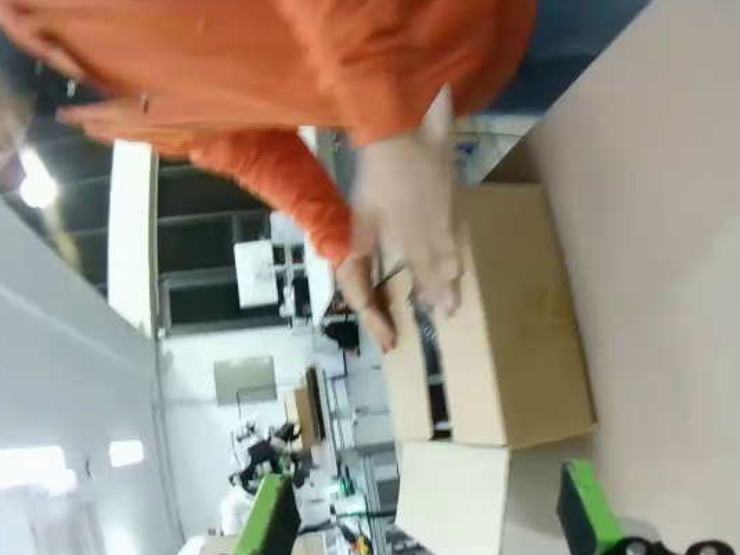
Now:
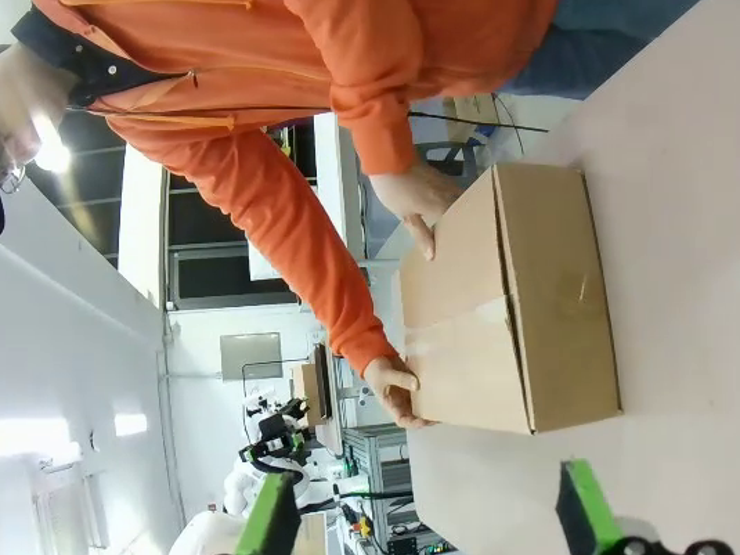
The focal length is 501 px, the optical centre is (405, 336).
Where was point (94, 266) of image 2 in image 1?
[84, 297]
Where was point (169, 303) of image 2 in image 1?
[161, 331]
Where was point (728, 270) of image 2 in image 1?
[689, 277]
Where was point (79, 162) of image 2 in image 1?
[65, 194]
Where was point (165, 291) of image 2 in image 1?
[156, 319]
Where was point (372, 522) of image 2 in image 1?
[371, 541]
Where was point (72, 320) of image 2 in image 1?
[64, 351]
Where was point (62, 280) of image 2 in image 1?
[53, 311]
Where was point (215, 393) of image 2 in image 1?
[210, 419]
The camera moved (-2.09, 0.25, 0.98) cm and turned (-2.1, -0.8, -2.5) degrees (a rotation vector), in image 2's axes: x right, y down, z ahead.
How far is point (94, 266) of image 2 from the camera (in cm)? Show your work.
In image 1: (84, 297)
Lens distortion: too large to triangulate
Estimated depth ≈ 325.6 cm
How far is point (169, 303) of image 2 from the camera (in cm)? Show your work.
In image 1: (161, 331)
Lens distortion: too large to triangulate
Estimated depth ≈ 508.2 cm
